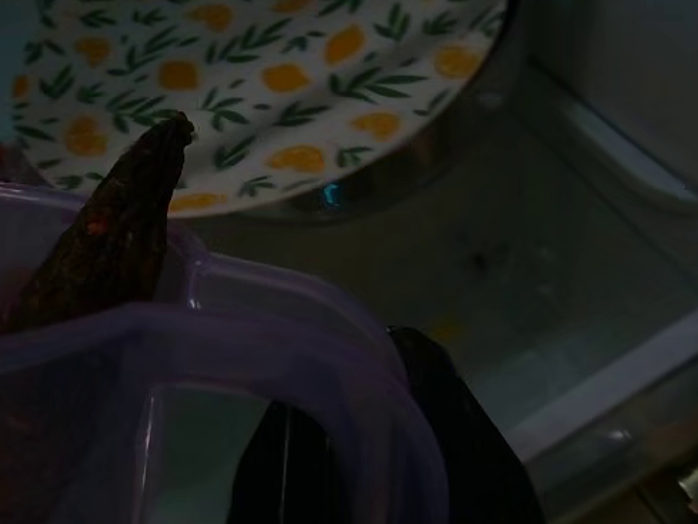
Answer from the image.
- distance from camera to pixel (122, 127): 7.9in
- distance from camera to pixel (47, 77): 8.7in
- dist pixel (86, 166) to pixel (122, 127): 0.8in
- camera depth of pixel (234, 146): 7.3in
